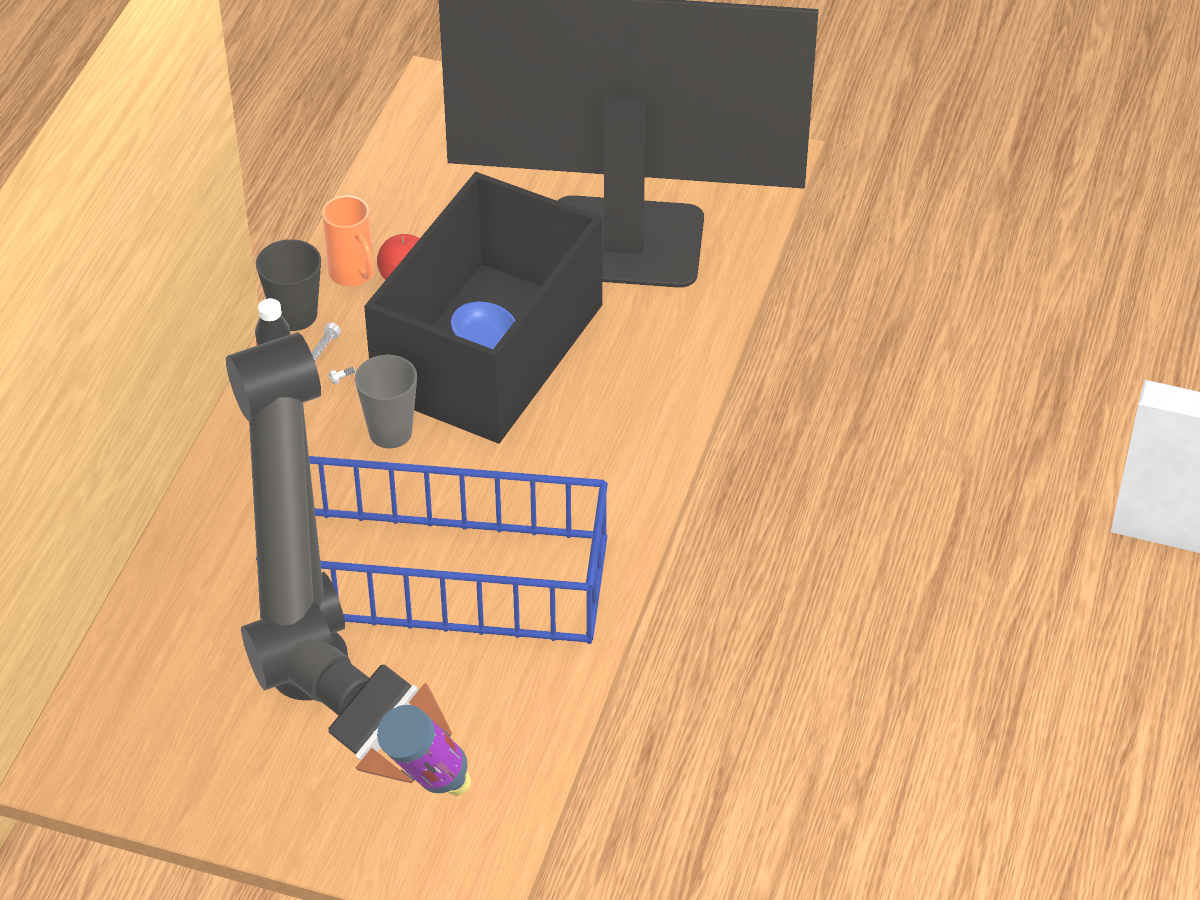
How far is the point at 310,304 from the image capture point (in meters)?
3.775

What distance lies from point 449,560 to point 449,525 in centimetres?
5.4

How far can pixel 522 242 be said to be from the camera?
381.5 centimetres

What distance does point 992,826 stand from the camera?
4.226 meters

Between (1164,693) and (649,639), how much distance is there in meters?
0.842

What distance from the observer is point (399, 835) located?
323.8 cm

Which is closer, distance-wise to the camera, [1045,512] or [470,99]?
[470,99]

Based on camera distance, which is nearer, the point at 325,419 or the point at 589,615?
the point at 589,615

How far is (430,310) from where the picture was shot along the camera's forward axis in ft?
12.405

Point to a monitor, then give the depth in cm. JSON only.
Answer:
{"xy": [632, 107], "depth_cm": 369.9}

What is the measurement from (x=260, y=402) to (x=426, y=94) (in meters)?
1.287

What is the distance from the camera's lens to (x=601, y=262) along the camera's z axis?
3.774 m

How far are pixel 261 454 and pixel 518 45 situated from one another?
92.6 centimetres

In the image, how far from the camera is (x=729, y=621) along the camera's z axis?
4499 mm

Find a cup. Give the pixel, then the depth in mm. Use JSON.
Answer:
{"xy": [292, 279], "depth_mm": 3820}

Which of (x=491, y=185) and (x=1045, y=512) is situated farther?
(x=1045, y=512)

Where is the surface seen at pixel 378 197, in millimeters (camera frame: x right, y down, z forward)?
(-326, -372, 3990)

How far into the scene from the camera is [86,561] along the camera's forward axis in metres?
4.268

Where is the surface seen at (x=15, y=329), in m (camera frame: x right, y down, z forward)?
(-0.823, -0.170, 3.817)
